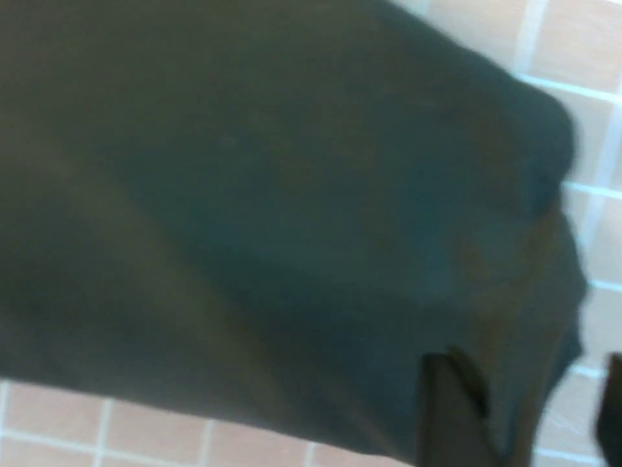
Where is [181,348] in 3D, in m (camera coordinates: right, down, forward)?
(-0.059, 0.053, 0.268)

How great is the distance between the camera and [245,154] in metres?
0.263

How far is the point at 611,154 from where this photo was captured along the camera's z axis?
25.7 cm

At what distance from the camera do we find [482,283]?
265 millimetres

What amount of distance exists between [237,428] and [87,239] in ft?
0.358

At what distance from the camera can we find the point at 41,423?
27.2 centimetres

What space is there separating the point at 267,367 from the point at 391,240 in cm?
8.1

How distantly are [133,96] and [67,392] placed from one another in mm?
138

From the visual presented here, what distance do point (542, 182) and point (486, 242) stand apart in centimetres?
3.6

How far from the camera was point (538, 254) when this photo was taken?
0.263 meters

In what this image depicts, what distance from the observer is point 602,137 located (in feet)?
0.841

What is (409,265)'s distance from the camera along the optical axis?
26.6 cm

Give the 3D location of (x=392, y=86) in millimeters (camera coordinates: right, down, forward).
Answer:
(36, -65, 263)

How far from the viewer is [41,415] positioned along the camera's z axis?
27.1 centimetres

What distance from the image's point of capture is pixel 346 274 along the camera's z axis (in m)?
0.265

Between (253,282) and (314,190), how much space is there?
50 millimetres

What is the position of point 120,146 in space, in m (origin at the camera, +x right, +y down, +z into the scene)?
(-0.084, -0.039, 0.262)

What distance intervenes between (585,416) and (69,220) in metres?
0.248
